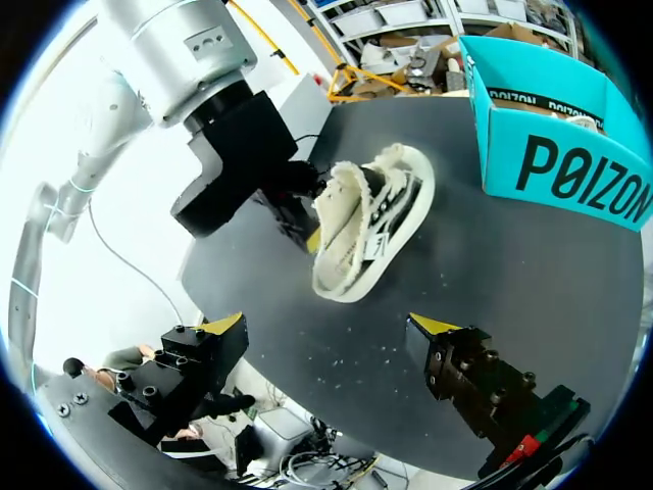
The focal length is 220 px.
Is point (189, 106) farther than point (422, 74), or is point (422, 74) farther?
point (422, 74)

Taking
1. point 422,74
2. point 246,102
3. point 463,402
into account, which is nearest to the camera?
point 463,402

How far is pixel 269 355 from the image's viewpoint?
1.095 ft

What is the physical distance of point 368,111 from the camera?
0.465 m

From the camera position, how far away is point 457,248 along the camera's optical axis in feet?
0.830

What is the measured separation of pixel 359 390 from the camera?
9.49 inches

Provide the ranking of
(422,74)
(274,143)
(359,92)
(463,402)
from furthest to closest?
(359,92) → (422,74) → (274,143) → (463,402)

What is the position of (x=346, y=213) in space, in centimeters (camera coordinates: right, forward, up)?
(2.5, 29.6, 4.0)

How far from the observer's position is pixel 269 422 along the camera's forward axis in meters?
0.714

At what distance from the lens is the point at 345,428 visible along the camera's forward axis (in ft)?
0.729

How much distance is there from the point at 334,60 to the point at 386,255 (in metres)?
2.509

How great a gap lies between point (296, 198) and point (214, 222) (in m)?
0.085

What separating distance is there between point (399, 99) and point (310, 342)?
0.565m

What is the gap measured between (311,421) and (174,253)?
1.413 metres

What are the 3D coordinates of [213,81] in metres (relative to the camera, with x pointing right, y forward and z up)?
(-0.077, 0.098, 0.108)

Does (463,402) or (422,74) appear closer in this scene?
(463,402)

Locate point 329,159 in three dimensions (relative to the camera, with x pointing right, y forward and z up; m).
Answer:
(0.001, 0.457, 0.185)

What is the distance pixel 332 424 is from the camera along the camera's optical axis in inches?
9.19

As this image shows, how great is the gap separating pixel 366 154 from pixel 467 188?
21.2cm

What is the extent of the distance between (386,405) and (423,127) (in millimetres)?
485

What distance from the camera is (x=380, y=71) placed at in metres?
1.742

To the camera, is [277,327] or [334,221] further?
[277,327]

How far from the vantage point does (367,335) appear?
27.1 cm
